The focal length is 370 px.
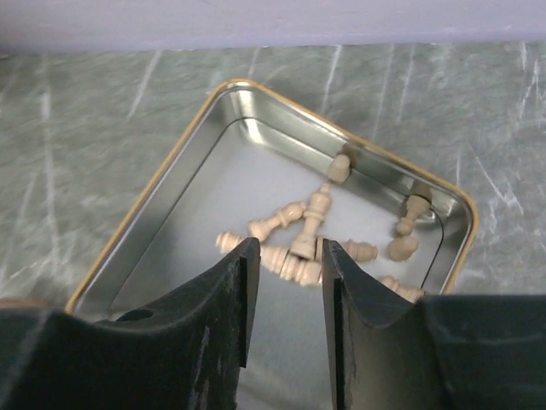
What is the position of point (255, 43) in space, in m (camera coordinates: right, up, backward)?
(-0.014, 0.136, -0.311)

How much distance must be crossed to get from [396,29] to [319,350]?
10.27 inches

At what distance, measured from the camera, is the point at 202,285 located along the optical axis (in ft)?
0.33

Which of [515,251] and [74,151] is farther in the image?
[74,151]

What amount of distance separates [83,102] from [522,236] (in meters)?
0.35

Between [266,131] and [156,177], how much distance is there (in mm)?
98

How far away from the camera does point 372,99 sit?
29.5cm

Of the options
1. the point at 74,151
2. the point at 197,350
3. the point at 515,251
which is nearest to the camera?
the point at 197,350

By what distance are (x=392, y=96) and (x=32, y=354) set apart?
302mm

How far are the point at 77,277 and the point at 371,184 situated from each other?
0.22m

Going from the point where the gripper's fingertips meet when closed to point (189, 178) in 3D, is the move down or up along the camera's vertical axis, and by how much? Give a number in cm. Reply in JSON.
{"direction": "up", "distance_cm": 3.7}

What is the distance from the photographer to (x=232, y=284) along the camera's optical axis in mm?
113

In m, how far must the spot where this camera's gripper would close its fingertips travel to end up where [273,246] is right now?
0.10

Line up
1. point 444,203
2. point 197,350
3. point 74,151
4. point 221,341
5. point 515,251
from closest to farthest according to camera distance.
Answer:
point 197,350
point 221,341
point 444,203
point 515,251
point 74,151

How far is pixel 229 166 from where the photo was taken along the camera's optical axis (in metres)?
0.28

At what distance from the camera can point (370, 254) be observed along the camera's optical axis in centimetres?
24.9

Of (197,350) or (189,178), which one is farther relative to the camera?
(189,178)

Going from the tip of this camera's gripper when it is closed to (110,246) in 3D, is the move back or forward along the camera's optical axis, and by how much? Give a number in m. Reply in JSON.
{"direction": "forward", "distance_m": 0.066}

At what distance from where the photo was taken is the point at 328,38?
12.14 inches

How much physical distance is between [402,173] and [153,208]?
16.0cm

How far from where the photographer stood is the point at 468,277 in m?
0.26

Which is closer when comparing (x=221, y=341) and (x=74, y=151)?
(x=221, y=341)

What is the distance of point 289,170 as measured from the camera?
27.9 centimetres

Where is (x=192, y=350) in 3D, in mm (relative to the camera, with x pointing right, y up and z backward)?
(-16, -29, -76)

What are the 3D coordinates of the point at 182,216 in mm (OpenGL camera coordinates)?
(-64, -8, -274)

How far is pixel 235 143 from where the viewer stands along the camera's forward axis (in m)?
0.29

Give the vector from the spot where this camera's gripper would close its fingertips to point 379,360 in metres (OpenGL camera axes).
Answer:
(0.008, -0.004, 0.099)
